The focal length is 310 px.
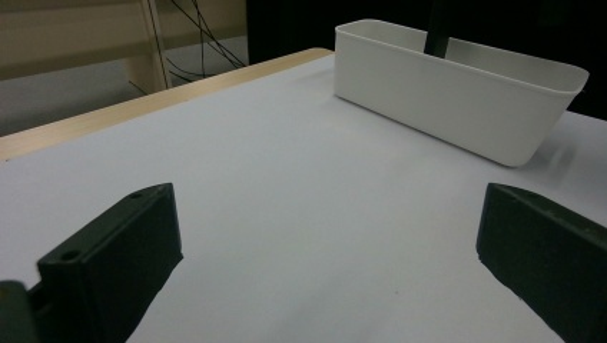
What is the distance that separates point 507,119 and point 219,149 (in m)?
0.30

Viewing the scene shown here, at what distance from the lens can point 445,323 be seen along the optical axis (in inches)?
8.02

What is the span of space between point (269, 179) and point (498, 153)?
0.825 feet

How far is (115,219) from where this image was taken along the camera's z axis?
0.221 feet

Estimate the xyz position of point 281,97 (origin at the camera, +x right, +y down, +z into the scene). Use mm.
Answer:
(-33, -108, 456)

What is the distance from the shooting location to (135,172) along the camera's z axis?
0.990 ft

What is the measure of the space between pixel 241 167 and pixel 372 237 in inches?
5.85

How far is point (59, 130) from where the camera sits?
14.93 inches

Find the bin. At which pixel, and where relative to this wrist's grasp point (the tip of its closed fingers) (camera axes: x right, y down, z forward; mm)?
[445,93], offset (149, -95, 232)

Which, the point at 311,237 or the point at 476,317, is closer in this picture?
the point at 476,317

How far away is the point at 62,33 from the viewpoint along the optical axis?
1.28 meters

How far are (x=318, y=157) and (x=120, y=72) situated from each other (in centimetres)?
227.1

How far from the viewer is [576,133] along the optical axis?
0.42 m

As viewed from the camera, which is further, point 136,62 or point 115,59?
point 136,62

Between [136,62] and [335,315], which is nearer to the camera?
[335,315]

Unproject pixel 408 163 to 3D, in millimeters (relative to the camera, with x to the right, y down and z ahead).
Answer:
(117, -9, 346)

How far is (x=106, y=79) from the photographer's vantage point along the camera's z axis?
2005mm

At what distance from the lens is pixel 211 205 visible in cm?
27.5
